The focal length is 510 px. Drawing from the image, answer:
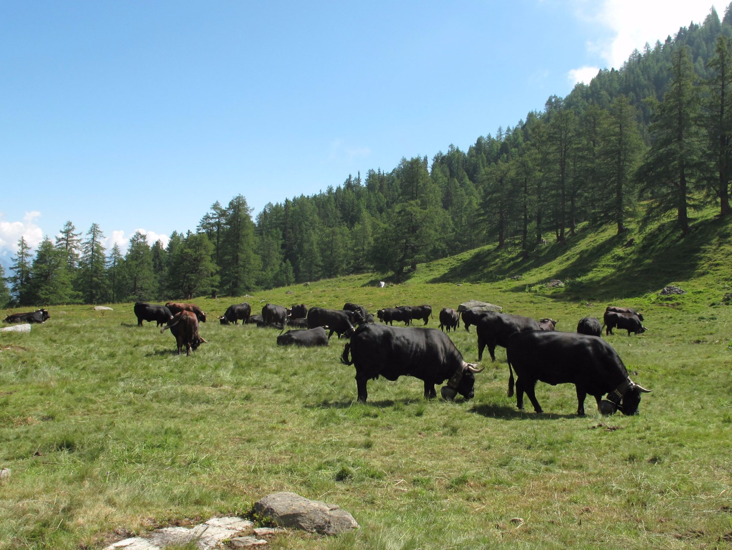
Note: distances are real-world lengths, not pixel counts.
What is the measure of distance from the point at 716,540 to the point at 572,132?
244 ft

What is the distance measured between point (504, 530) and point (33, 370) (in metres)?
15.9

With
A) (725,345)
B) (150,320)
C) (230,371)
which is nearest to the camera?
(230,371)

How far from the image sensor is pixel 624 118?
196 feet

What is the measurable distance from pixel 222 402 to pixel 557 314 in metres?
32.1

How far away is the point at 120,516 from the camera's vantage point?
572cm

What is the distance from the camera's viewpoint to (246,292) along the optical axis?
79213 mm

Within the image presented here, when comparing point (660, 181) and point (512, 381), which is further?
point (660, 181)

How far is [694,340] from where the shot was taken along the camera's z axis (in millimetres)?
27047

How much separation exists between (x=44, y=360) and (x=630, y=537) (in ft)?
60.8

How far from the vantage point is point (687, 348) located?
24.2 metres

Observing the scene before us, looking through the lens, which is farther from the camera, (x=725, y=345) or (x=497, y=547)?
(x=725, y=345)

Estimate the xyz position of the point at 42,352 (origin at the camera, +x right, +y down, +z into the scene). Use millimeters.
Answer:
(-12075, 2932, 19110)

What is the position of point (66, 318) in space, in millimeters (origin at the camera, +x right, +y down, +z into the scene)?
(-21525, 3199, 36949)

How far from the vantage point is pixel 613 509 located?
21.8 ft

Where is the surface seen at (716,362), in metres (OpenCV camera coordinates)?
(13.45, 3.37, 19.24)

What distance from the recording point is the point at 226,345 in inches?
921

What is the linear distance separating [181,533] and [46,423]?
23.8 ft

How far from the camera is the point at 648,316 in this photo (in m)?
36.0

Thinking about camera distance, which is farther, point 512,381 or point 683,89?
point 683,89

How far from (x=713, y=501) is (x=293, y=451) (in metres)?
6.65

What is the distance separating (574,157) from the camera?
70738 millimetres

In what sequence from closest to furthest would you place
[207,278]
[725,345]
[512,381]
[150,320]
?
1. [512,381]
2. [725,345]
3. [150,320]
4. [207,278]
